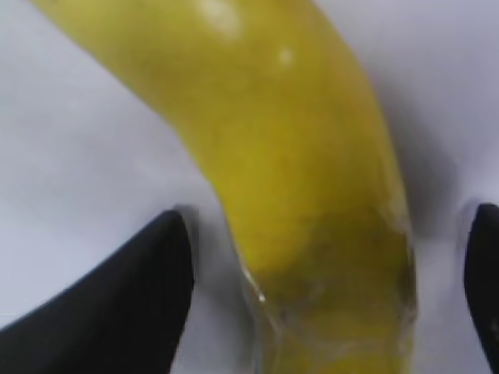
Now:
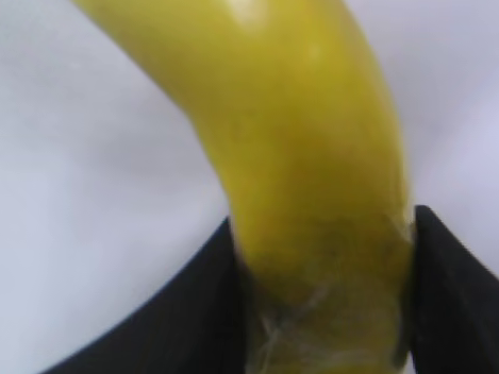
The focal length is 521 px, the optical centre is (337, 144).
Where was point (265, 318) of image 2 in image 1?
moved
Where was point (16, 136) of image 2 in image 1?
[16, 181]
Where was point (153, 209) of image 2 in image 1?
hidden
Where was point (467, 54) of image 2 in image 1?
out of view
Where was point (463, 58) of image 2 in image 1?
out of view
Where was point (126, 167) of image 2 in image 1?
[138, 212]
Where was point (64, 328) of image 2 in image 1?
out of view
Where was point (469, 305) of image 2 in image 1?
on the gripper
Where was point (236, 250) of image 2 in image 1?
on the gripper
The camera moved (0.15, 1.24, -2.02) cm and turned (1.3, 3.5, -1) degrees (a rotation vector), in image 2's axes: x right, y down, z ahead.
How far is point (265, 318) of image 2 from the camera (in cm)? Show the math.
Match in image 1: it moved, so can't triangulate
Estimated depth ≈ 10.5 cm
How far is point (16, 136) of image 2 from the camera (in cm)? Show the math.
Match in image 1: (16, 181)
Lens distortion: small
Corrected for the turn = (16, 181) rotated by (-1.3, -3.5, 1) degrees = (-31, 189)
Disparity in y = 189 - 136 = 53 px
Pixels from centre = 189 - 144 = 45 px
Depth = (focal length * move down - pixels from centre * move ahead) / disparity = (521 * 1.24 - 45 * (-2.02)) / 53 = (646.04 - (-90.9)) / 53 = 736.94 / 53 = 13.9 cm
